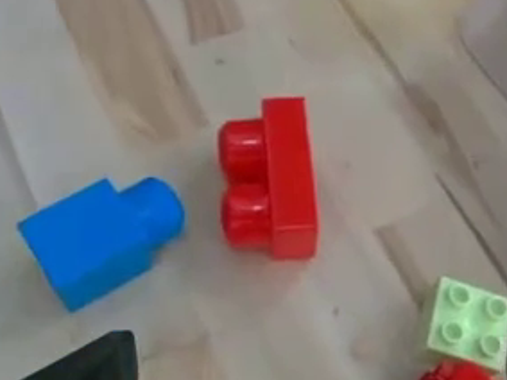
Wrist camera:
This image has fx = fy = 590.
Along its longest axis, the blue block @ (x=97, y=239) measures 5.8 cm.
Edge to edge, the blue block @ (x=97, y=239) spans 4.0 cm.
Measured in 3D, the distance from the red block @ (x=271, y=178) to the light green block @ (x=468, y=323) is 9.8 cm.
